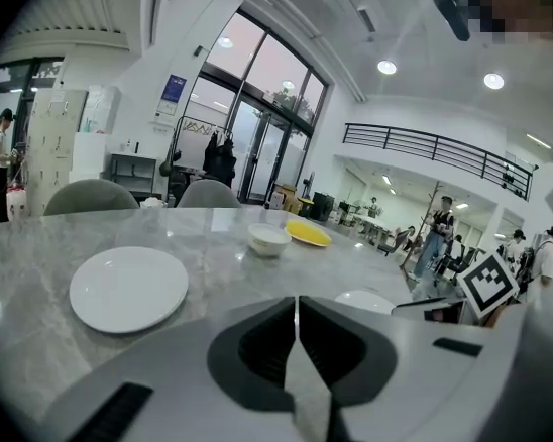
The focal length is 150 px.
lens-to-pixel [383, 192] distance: 5.37 meters.
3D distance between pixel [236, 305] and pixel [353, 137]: 6.00 meters.
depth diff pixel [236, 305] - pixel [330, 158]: -4.72 meters.
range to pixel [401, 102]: 3.24 meters.
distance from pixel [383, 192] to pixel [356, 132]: 2.71 meters.
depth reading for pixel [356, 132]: 4.47 meters.
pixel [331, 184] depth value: 5.48 meters.
